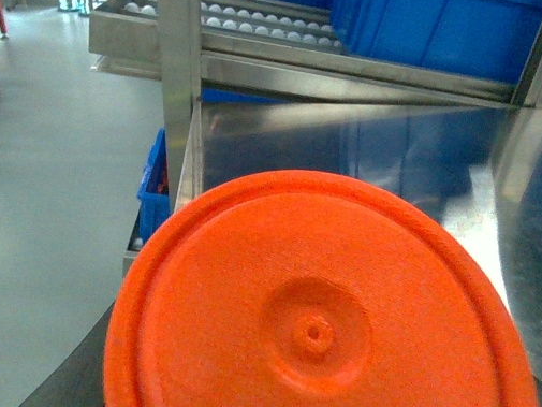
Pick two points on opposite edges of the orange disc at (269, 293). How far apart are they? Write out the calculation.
Actual size ~ 5.9 cm
Edges: (120, 293), (496, 293)
Size in the image = 496 - 120 = 376 px
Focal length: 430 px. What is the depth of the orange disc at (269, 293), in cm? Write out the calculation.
Depth = focal length * actual size / size in the image = 430 * 5.9 / 376 = 6.7 cm
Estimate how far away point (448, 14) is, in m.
0.760
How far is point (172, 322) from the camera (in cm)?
6.8
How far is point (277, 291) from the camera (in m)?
0.070
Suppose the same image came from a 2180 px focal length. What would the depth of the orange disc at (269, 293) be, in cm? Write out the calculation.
Depth = focal length * actual size / size in the image = 2180 * 5.9 / 376 = 34.2 cm
